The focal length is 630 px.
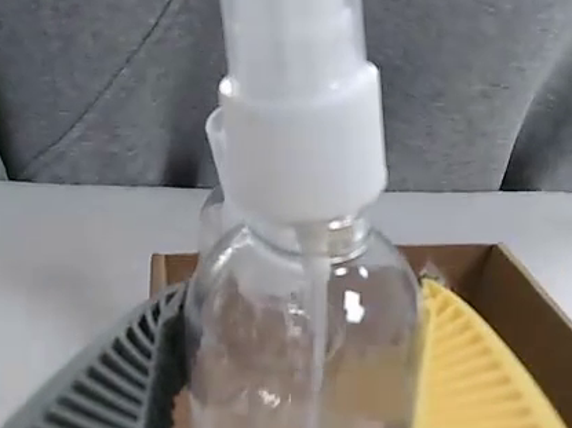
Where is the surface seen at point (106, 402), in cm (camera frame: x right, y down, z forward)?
(-2.6, 2.7, 9.0)

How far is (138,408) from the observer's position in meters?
0.090

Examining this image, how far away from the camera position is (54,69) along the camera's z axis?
0.365 meters

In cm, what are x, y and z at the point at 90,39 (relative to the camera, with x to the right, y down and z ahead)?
(-11.4, -10.2, 35.3)

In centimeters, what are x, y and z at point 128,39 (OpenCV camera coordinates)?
(-9.2, -10.2, 35.5)

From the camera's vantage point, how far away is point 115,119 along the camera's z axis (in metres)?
0.389

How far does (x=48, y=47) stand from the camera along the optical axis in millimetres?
356

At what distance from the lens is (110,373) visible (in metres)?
0.095

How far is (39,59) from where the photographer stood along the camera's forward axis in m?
0.360

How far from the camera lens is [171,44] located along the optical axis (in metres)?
0.360

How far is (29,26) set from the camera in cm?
34.6

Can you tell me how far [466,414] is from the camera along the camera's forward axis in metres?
0.089
